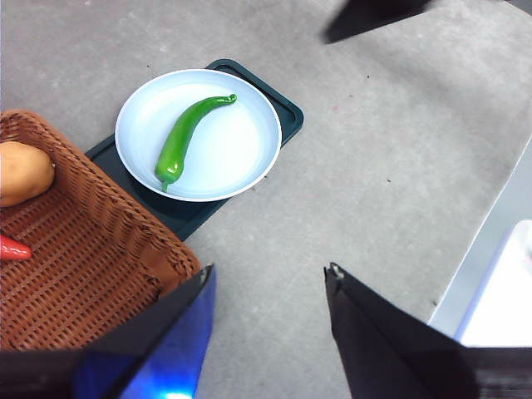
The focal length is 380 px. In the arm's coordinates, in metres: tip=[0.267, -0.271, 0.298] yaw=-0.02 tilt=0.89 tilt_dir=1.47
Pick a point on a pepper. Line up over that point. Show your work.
Pepper: pixel (188, 137)
Spot straight below the gripper: (245, 372)
Gap right in the image ≈ -0.082 m
Gap up in the image ≈ 0.263 m
Image right, in the arm's axes = (cos(yaw), sin(yaw)) = (cos(-0.02), sin(-0.02)) = (1.000, -0.020)
Image up, in the arm's axes = (-sin(yaw), cos(yaw)) = (0.020, 1.000)
Move = gap right × image right + gap up × image up = -0.082 × (1.000, -0.020) + 0.263 × (0.020, 1.000) = (-0.077, 0.265) m
Target = tip + move = (0.267, -0.271) + (-0.077, 0.265) = (0.190, -0.006) m
Length of the move = √((-0.077)² + 0.265²) = 0.276 m
Lined up before the move (within 0.02 m)? 0.276 ≥ 0.02, so no
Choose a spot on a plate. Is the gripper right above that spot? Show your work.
Plate: pixel (241, 158)
Spot straight below the gripper: (245, 372)
Gap right in the image ≈ -0.015 m
Gap up in the image ≈ 0.249 m
Image right, in the arm's axes = (cos(yaw), sin(yaw)) = (cos(-0.02), sin(-0.02)) = (1.000, -0.020)
Image up, in the arm's axes = (-sin(yaw), cos(yaw)) = (0.020, 1.000)
Move = gap right × image right + gap up × image up = -0.015 × (1.000, -0.020) + 0.249 × (0.020, 1.000) = (-0.010, 0.249) m
Target = tip + move = (0.267, -0.271) + (-0.010, 0.249) = (0.257, -0.022) m
Length of the move = √((-0.010)² + 0.249²) = 0.249 m
Lined up (within 0.02 m)? 0.249 ≥ 0.02, so no
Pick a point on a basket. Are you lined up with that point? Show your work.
Basket: pixel (75, 283)
Spot straight below the gripper: (245, 372)
Gap right in the image ≈ -0.176 m
Gap up in the image ≈ 0.079 m
Image right, in the arm's axes = (cos(yaw), sin(yaw)) = (cos(-0.02), sin(-0.02)) = (1.000, -0.020)
Image up, in the arm's axes = (-sin(yaw), cos(yaw)) = (0.020, 1.000)
Move = gap right × image right + gap up × image up = -0.176 × (1.000, -0.020) + 0.079 × (0.020, 1.000) = (-0.174, 0.083) m
Target = tip + move = (0.267, -0.271) + (-0.174, 0.083) = (0.093, -0.188) m
Length of the move = √((-0.174)² + 0.083²) = 0.193 m
Lined up (within 0.02 m)? 0.193 ≥ 0.02, so no
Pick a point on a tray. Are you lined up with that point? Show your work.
Tray: pixel (283, 111)
Spot straight below the gripper: (245, 372)
Gap right in the image ≈ 0.040 m
Gap up in the image ≈ 0.331 m
Image right, in the arm's axes = (cos(yaw), sin(yaw)) = (cos(-0.02), sin(-0.02)) = (1.000, -0.020)
Image up, in the arm's axes = (-sin(yaw), cos(yaw)) = (0.020, 1.000)
Move = gap right × image right + gap up × image up = 0.040 × (1.000, -0.020) + 0.331 × (0.020, 1.000) = (0.047, 0.330) m
Target = tip + move = (0.267, -0.271) + (0.047, 0.330) = (0.314, 0.059) m
Length of the move = √(0.047² + 0.330²) = 0.333 m
Lined up (within 0.02 m)? 0.333 ≥ 0.02, so no
